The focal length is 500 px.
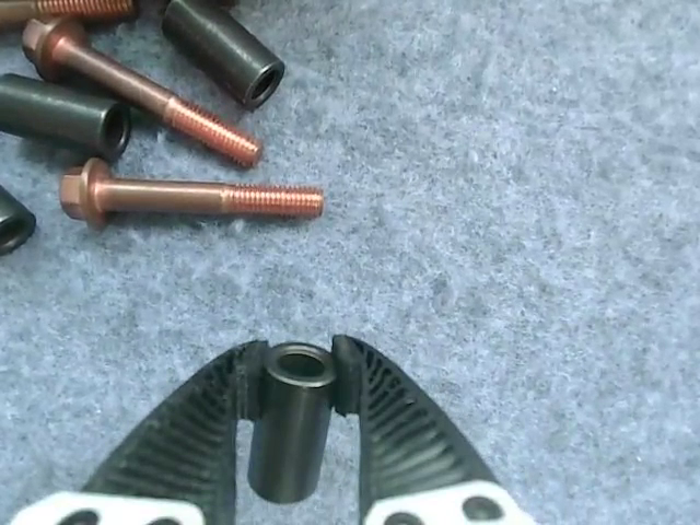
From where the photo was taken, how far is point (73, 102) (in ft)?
0.46

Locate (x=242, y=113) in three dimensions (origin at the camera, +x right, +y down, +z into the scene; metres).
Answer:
(-0.031, -0.044, 0.154)

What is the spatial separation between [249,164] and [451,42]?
0.07 metres

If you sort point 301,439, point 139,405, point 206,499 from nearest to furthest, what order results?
point 206,499 → point 301,439 → point 139,405

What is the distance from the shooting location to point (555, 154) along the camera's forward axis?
15.4cm

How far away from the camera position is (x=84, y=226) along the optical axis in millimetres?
153

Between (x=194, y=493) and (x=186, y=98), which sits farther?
(x=186, y=98)

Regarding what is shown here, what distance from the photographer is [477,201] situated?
153mm

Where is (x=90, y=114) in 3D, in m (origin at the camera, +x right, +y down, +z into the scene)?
(-0.070, -0.039, 0.139)

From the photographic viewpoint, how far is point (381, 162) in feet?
0.50

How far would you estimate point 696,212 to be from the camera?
0.502 ft

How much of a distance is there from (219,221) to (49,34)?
6.9 cm

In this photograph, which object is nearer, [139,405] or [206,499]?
[206,499]

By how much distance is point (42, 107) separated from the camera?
13.8cm

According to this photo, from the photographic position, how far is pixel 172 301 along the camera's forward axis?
0.15 m

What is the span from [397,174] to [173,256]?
0.07 metres

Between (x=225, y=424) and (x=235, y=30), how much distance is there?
0.11m
